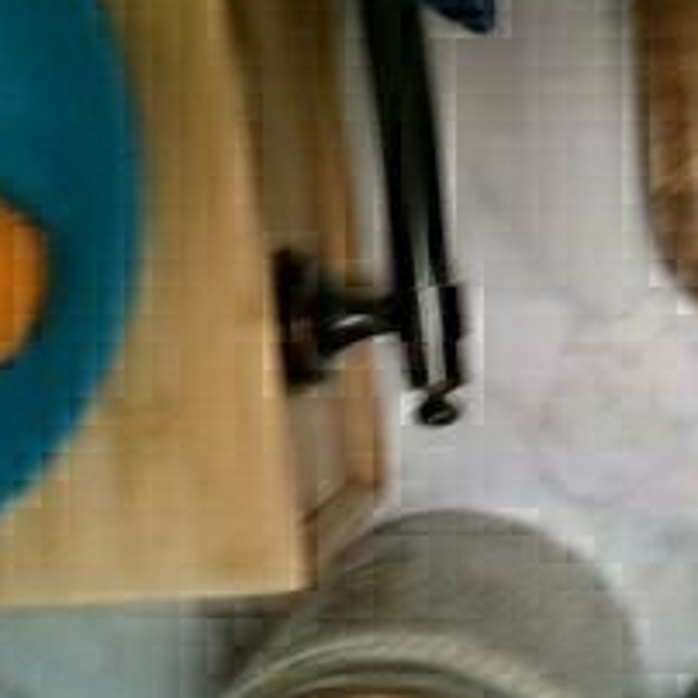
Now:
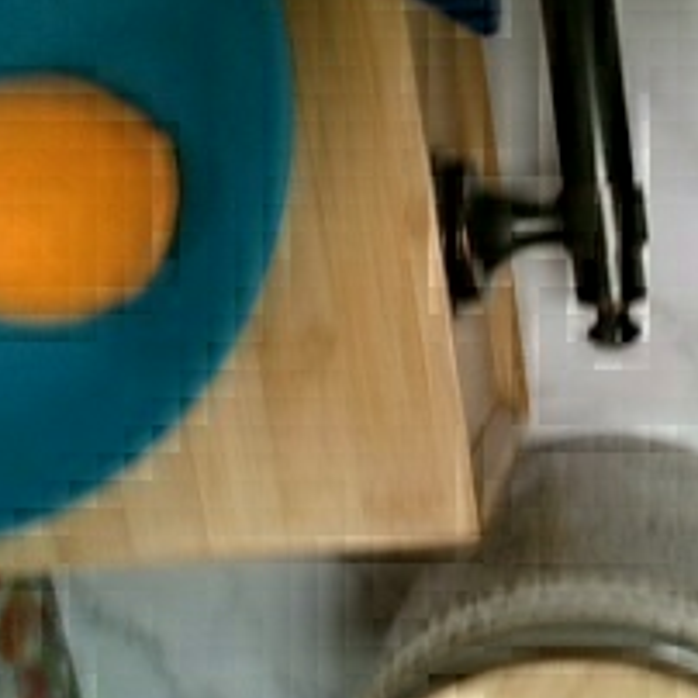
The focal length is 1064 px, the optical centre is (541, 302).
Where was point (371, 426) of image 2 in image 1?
[210, 487]
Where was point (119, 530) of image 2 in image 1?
out of view
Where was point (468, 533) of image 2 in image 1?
[296, 588]
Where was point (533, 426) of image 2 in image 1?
[392, 504]
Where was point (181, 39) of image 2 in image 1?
[61, 151]
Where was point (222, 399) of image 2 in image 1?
[83, 454]
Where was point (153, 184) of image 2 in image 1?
[24, 269]
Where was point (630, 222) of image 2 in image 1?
[454, 317]
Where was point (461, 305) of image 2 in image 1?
[300, 387]
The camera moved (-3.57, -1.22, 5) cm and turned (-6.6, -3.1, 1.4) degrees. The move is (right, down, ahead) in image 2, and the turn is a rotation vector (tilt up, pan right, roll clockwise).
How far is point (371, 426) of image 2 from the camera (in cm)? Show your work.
In image 1: (210, 487)
Lens distortion: small
With the camera's turn undone = (210, 487) rotated by (6.6, 3.1, -1.4) degrees = (279, 368)
Parallax in x = 279 - 371 = -92 px
Pixels from centre = 279 - 541 = -262 px
Depth = (focal length × move right - pixels from centre × move ahead) / parallax = (1064 × (-3.57) - (-262) × 5) / (-92) = (-3798.48 - (-1310)) / (-92) = -2488.48 / (-92) = 27.0 cm
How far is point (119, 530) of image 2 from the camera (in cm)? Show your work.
In image 1: out of view, so can't triangulate
Depth by eye ≈ 29.0 cm
